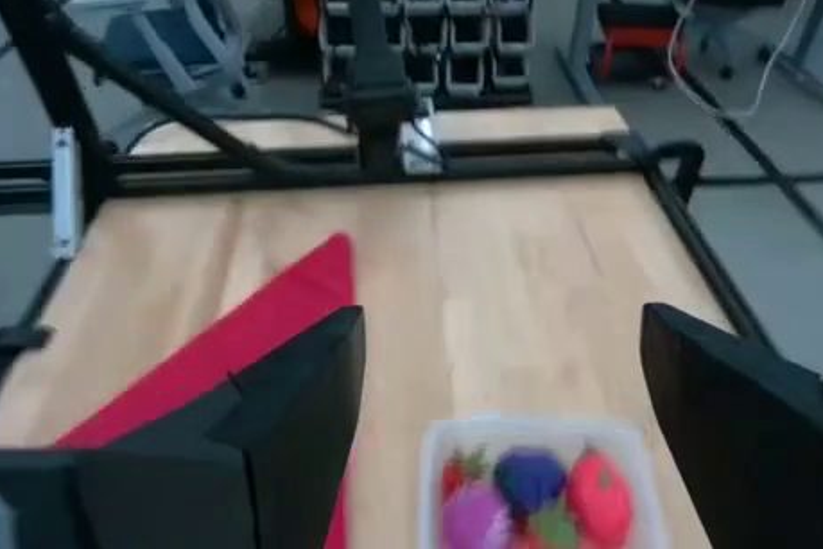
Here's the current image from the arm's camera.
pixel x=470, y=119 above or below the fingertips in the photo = above
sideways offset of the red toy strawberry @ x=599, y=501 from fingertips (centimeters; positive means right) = +10.1
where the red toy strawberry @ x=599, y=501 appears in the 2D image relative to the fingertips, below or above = below
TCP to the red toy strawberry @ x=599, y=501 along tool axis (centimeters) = 22.8
